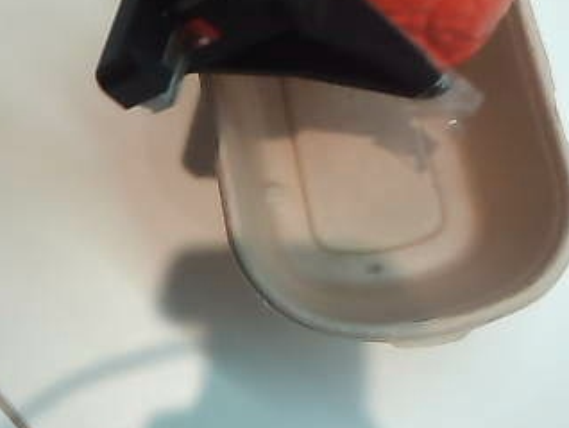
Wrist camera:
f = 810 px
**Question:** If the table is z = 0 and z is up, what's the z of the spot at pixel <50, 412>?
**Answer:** 0 cm

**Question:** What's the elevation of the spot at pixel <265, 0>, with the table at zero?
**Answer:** 16 cm

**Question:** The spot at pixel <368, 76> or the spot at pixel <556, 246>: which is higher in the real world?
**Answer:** the spot at pixel <368, 76>

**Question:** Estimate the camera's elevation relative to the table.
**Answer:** 32 cm

